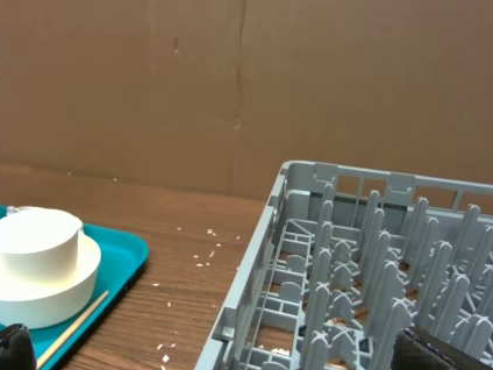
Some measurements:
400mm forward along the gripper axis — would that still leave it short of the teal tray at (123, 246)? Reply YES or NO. NO
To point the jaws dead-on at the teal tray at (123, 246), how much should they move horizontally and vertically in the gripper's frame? The sideways and vertical offset from the gripper's axis to the teal tray at (123, 246) is 11.3cm to the left and 17.0cm down.
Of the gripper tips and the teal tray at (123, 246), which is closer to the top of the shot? The teal tray at (123, 246) is nearer the top of the shot than the gripper tips.
